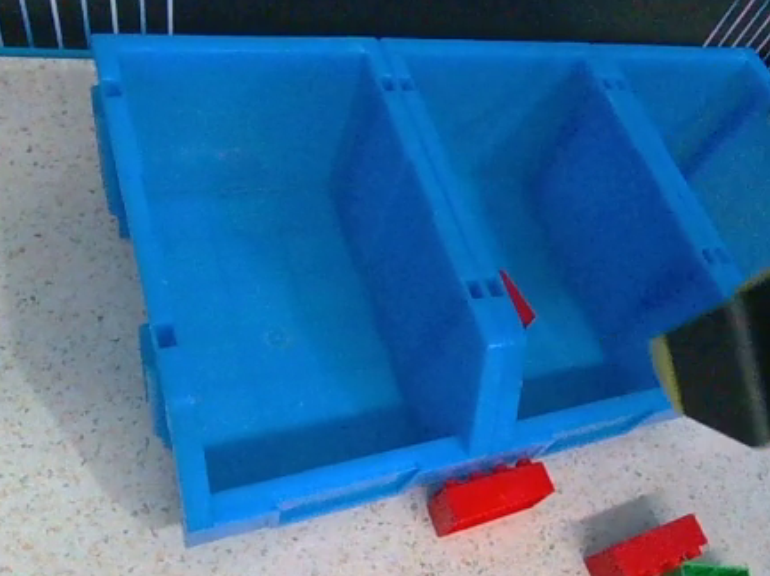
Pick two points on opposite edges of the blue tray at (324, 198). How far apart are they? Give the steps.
Real size ≈ 25.1 cm
Opposite edges: (452, 41), (535, 454)
Size in pixels = √((535 − 452)² + (454 − 41)²) = 421 px
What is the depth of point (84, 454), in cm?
35.2
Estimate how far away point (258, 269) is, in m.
0.429
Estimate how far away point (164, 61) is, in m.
0.358
